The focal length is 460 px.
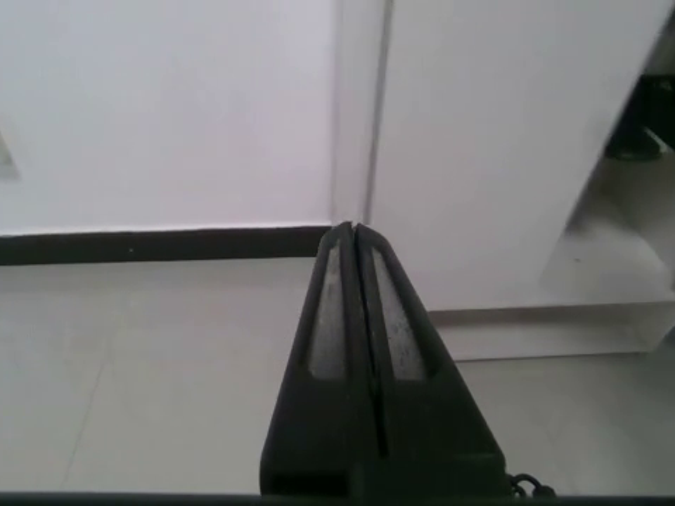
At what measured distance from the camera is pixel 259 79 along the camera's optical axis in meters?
0.75

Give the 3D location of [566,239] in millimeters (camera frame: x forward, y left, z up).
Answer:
(831, -403, 23)

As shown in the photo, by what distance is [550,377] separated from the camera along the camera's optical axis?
82.0 cm

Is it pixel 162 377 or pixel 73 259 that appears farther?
pixel 73 259

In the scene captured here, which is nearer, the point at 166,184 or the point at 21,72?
the point at 21,72

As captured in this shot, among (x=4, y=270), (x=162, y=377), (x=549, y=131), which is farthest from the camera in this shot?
(x=4, y=270)

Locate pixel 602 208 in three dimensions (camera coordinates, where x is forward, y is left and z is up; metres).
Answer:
(0.904, -0.508, 0.085)

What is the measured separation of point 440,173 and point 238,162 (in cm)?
42.3

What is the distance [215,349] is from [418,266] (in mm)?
396

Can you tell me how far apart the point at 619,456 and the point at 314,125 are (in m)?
0.72

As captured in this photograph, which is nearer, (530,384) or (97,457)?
(97,457)

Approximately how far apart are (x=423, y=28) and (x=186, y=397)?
62.9 cm

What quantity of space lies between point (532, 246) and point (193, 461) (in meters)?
0.58

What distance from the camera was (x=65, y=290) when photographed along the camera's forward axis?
0.87 metres

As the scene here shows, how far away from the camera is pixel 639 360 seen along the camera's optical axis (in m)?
0.86

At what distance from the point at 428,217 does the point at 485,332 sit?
0.34 m

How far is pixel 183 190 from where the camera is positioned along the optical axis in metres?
0.86

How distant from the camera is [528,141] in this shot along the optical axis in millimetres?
535

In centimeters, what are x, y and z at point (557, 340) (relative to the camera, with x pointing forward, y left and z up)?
(84.9, -39.8, -16.0)

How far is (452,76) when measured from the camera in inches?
18.62

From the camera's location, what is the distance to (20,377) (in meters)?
0.74

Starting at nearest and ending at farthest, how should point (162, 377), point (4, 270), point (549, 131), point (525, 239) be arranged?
point (549, 131), point (525, 239), point (162, 377), point (4, 270)

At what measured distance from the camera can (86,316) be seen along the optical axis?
32.71 inches
